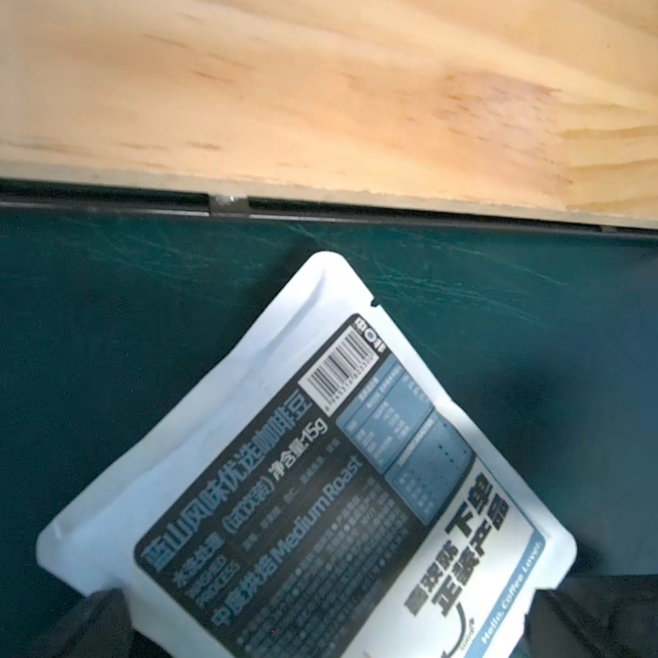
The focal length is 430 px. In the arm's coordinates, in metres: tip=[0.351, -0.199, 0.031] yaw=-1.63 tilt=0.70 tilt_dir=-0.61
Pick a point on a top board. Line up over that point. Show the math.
Top board: at (485, 79)
Spot straight below the gripper: (313, 576)
Offset right in the image ≈ 0.056 m
Offset up in the image ≈ 0.134 m
Image right, in the arm's axes = (cos(yaw), sin(yaw)) = (cos(-1.63), sin(-1.63)) = (-0.059, -0.998)
Image up, in the arm's axes = (-sin(yaw), cos(yaw)) = (0.998, -0.059)
Move = offset right × image right + offset up × image up = 0.056 × (-0.059, -0.998) + 0.134 × (0.998, -0.059) = (0.130, -0.064) m
Goal = tip + move = (0.351, -0.199) + (0.130, -0.064) = (0.481, -0.263) m
Length of the move = √(0.130² + (-0.064)²) = 0.145 m
Lined up to begin with (within 0.02 m)? 0.145 ≥ 0.02, so no
